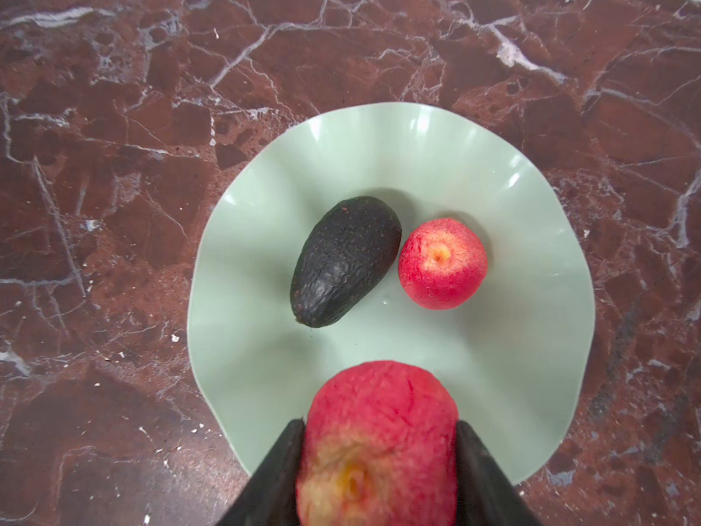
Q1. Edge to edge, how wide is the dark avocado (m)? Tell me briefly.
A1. Probably around 0.050 m.

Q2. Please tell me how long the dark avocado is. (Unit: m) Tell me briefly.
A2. around 0.089 m

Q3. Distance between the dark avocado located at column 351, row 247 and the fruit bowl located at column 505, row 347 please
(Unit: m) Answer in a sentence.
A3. It's about 0.114 m.

